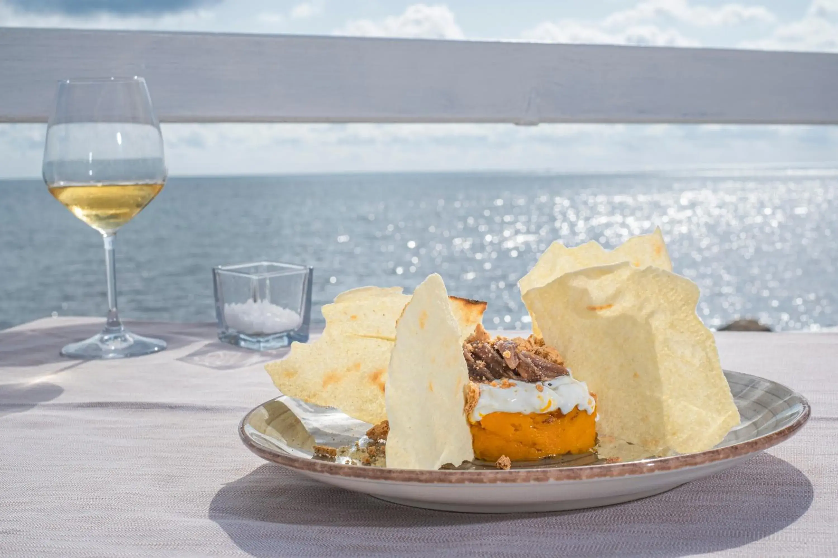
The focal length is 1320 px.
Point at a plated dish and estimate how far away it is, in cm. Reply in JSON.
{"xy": [524, 479], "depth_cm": 57.5}
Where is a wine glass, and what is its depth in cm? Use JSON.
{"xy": [106, 182], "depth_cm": 106.2}
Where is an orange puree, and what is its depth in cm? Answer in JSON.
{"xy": [533, 434], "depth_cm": 68.4}
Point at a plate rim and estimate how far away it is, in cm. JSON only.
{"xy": [535, 474], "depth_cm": 57.5}
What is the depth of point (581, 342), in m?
0.728
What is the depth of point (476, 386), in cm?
68.6
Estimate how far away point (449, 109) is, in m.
1.576
